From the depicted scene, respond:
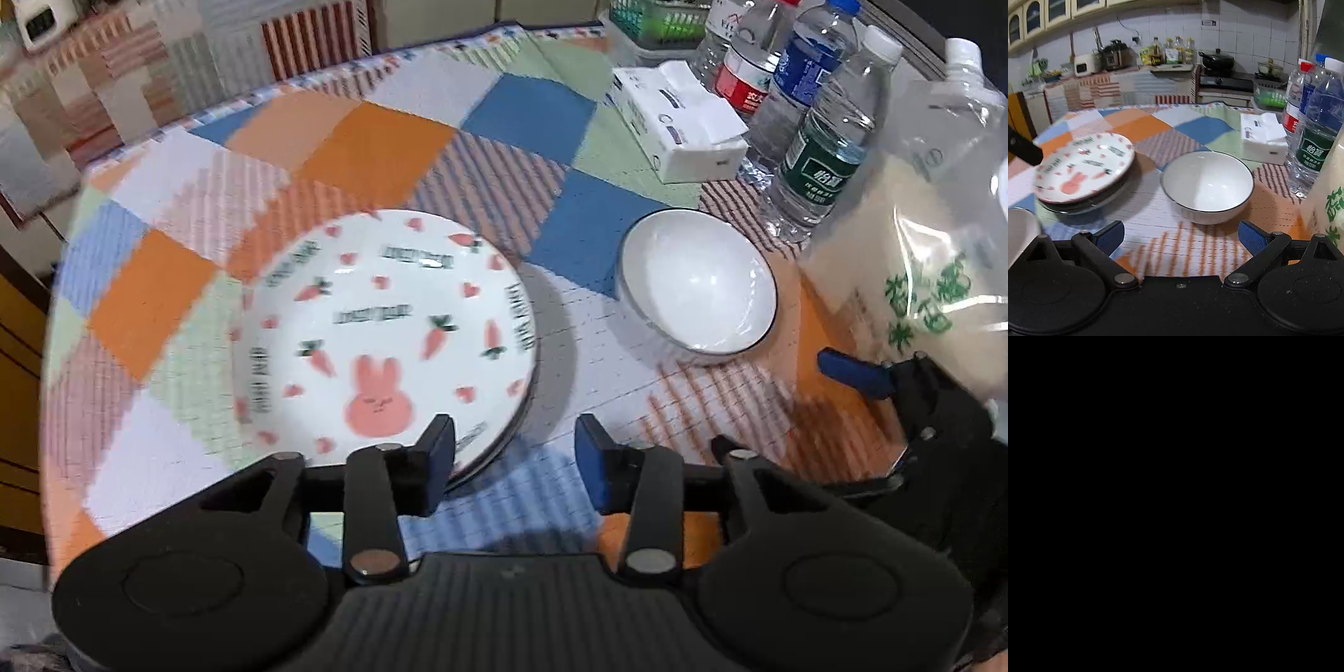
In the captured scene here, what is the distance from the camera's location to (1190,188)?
28.6 cm

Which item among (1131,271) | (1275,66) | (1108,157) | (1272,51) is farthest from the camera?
(1272,51)

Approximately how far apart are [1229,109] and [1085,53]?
171.3 cm

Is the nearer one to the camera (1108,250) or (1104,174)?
(1108,250)

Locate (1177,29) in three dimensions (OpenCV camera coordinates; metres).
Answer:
(0.000, -1.170, 1.338)

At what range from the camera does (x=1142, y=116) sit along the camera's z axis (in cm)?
56.3

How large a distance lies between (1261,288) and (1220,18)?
1.77 metres

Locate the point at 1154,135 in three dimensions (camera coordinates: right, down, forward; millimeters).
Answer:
(-52, -78, 463)

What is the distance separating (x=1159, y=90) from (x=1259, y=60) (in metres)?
0.92

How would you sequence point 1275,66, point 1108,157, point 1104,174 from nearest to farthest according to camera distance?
point 1104,174, point 1108,157, point 1275,66

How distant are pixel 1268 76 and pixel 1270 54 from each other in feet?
1.06

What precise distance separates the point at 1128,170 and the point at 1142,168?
7.3 centimetres

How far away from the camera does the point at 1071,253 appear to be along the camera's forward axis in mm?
80

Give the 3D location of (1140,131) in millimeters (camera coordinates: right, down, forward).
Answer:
(-90, -95, 487)

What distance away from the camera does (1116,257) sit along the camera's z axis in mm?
216

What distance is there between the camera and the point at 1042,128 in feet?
5.31

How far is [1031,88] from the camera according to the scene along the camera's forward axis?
68.73 inches

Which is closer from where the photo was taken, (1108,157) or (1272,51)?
(1108,157)

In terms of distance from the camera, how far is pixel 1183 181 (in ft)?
0.92

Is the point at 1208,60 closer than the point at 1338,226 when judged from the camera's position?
No

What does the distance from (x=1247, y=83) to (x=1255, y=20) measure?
65.6 centimetres

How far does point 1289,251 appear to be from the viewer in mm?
80

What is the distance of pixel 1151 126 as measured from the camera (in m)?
0.51
